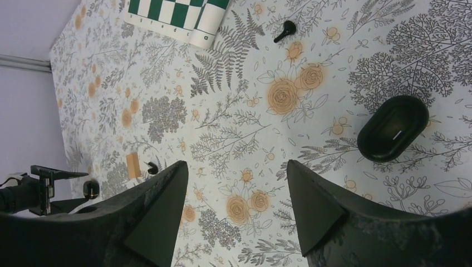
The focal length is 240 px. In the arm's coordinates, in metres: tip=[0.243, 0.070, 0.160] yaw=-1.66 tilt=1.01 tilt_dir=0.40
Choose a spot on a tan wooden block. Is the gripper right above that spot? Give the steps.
Tan wooden block: pixel (132, 157)
Going straight down, the gripper lands at: (320, 149)
Error right in the image ≈ -0.374 m
Error up in the image ≈ -0.032 m
Image right, in the arm's axes = (cos(yaw), sin(yaw)) = (cos(-1.66), sin(-1.66)) = (-0.089, -0.996)
Image up, in the arm's axes = (-sin(yaw), cos(yaw)) = (0.996, -0.089)
Move = error right * image right + error up * image up = -0.374 * (-0.089, -0.996) + (-0.032) * (0.996, -0.089) = (0.001, 0.375) m
New position = tip + move = (0.243, 0.070) + (0.001, 0.375) = (0.244, 0.445) m
Distance to move = sqrt(0.001^2 + 0.375^2) = 0.375 m
Lined up (within 0.02 m)? 0.375 >= 0.02, so no
